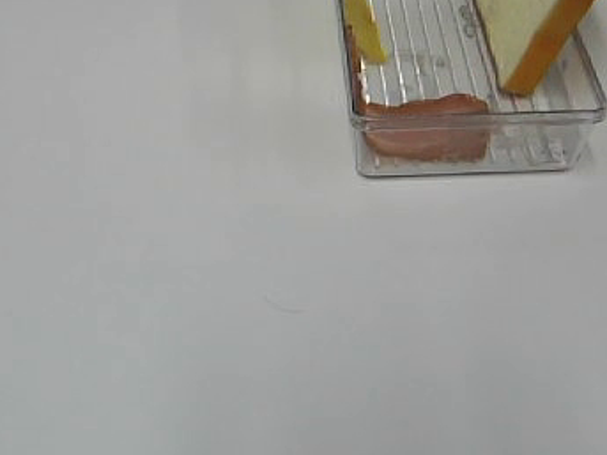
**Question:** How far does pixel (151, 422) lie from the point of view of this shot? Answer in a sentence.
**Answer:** The camera sees pixel (151, 422) at a depth of 38.6 centimetres.

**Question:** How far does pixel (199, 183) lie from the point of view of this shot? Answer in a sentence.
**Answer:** The camera sees pixel (199, 183) at a depth of 47.2 centimetres.

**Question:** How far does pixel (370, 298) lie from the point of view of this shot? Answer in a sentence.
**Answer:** The camera sees pixel (370, 298) at a depth of 42.7 centimetres.

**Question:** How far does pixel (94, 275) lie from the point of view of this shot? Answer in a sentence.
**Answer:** The camera sees pixel (94, 275) at a depth of 43.4 centimetres.

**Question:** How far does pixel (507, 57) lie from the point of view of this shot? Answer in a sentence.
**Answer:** The camera sees pixel (507, 57) at a depth of 51.0 centimetres.

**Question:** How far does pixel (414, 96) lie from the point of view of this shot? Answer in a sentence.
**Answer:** The camera sees pixel (414, 96) at a depth of 51.8 centimetres.

